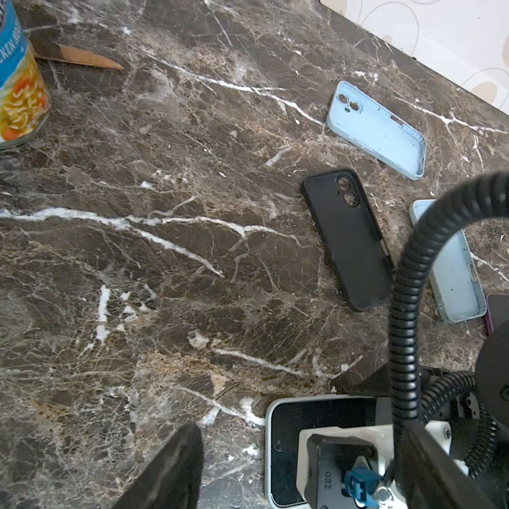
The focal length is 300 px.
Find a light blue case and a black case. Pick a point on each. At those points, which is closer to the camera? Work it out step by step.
Light blue case: at (362, 120), depth ≈ 39.9 cm
Black case: at (347, 226), depth ≈ 33.9 cm
Comparison: 33.9 < 39.9
Closer to the camera: black case
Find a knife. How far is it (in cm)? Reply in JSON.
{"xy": [50, 51], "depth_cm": 26.5}
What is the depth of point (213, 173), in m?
0.296
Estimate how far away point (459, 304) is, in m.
0.375
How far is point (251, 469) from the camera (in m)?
0.236
